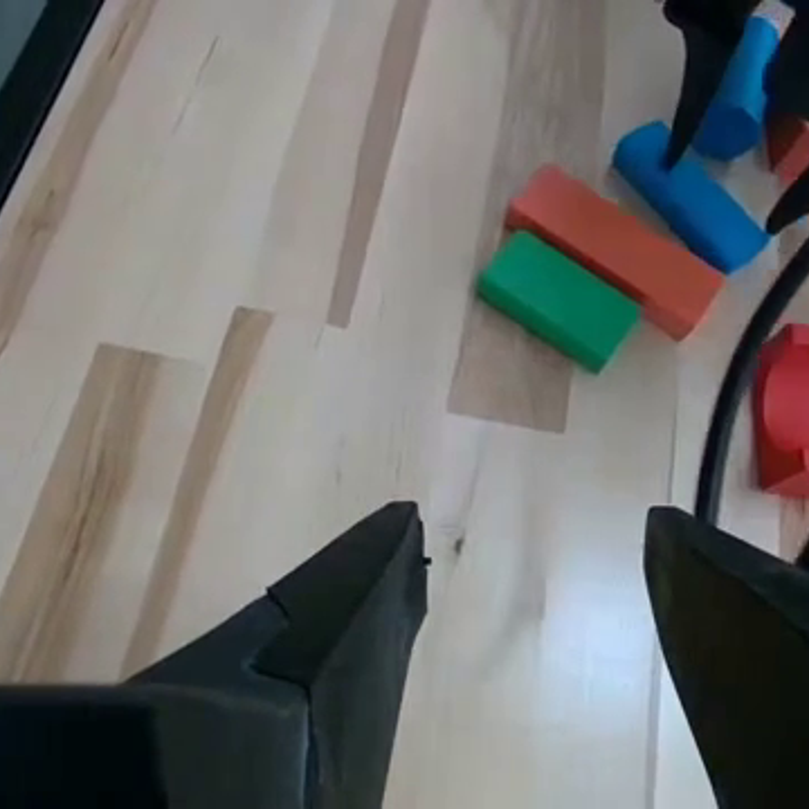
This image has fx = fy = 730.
Operator: Question for the scene: gripper goes 30 centimeters ahead in its facing direction — is the red arch block @ (807, 356) still beyond it? Reply YES or NO.
Robot: NO.
Operator: Question for the scene: gripper goes 8.5 centimeters ahead in its facing direction — is the orange bar @ (558, 210) still beyond it? Reply YES or NO.
Robot: YES.
Operator: Is the orange bar @ (558, 210) leftward or rightward of the gripper?
Robot: right
Operator: Must the end effector translate rightward to align with the red arch block @ (807, 356)? Reply YES or NO.
Robot: YES.
